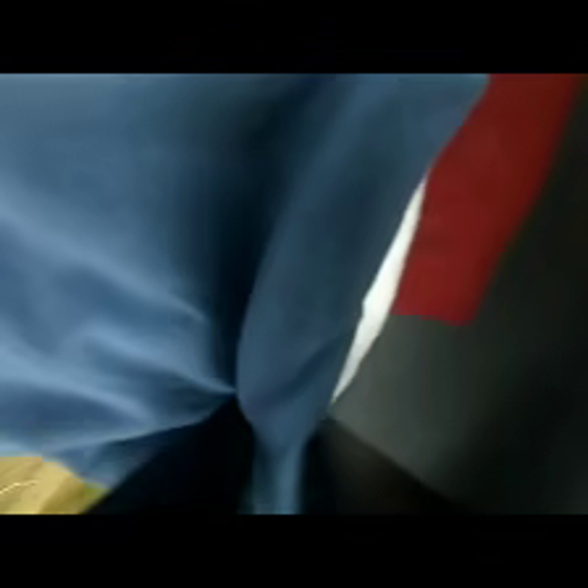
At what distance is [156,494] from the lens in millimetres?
129

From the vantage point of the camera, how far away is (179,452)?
14.7 cm

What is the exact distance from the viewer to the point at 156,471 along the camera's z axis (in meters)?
0.134

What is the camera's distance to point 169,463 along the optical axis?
13.9 cm

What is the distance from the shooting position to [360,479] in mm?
133
